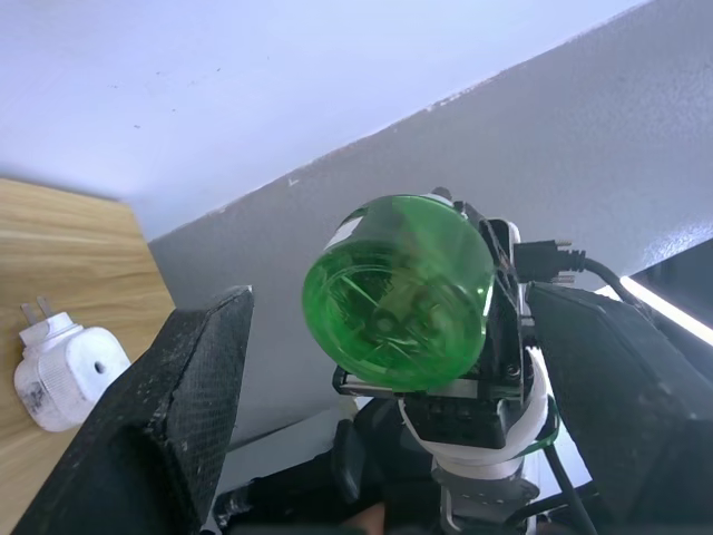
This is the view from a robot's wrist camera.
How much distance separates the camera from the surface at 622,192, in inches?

28.7 in

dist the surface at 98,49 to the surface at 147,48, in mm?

29 mm

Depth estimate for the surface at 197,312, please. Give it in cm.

7.7 cm

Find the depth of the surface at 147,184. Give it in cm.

49.3 cm

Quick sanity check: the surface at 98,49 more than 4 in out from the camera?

yes

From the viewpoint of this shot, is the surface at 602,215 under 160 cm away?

yes

